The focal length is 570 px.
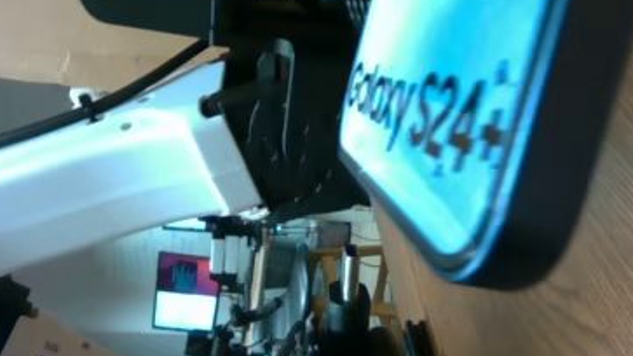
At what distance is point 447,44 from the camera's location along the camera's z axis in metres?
0.060

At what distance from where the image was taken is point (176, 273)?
4.025 m

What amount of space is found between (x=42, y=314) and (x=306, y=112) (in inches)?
9.08

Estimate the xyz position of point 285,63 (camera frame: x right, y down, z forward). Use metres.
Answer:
(-0.012, -0.046, 0.227)

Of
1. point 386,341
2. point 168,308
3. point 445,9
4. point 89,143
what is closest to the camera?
point 445,9

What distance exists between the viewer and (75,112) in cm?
27.1

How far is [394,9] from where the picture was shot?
8.6cm

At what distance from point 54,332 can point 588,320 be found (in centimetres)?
31.0

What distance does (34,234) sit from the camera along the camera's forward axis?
263 mm

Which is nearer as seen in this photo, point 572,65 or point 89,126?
point 572,65

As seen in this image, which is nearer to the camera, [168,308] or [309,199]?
[309,199]

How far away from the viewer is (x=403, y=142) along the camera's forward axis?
0.226 ft

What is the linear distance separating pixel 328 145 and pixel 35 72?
72.7 centimetres

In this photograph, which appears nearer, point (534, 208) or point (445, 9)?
point (534, 208)

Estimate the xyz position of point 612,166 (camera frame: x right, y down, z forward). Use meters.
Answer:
(0.164, -0.006, 0.300)

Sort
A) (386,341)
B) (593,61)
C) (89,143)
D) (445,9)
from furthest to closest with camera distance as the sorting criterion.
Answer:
(89,143) → (386,341) → (445,9) → (593,61)

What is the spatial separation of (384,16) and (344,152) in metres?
0.025

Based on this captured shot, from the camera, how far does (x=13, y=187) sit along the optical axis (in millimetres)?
250

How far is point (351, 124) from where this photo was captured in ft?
0.324

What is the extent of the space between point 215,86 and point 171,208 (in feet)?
0.191

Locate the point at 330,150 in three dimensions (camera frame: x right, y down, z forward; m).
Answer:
(0.006, -0.011, 0.234)

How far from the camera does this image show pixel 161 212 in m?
0.257

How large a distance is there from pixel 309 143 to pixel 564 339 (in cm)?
21.4
